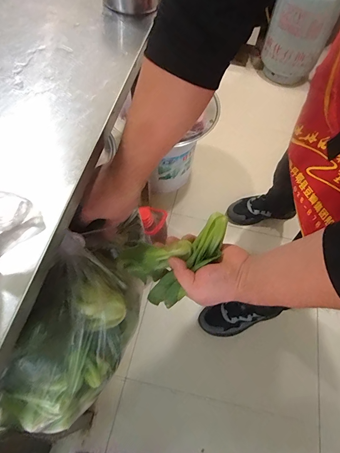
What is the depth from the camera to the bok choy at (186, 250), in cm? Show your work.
Edge pixels: (120, 262), (227, 220)
Actual size across the view ≈ 17.1 cm
Size in the image = √((227 - 120)² + (262 - 220)²) = 115 px
Focal length ≈ 310 px
Depth = focal length · actual size / size in the image = 310 · 17.1 / 115 = 46.1 cm
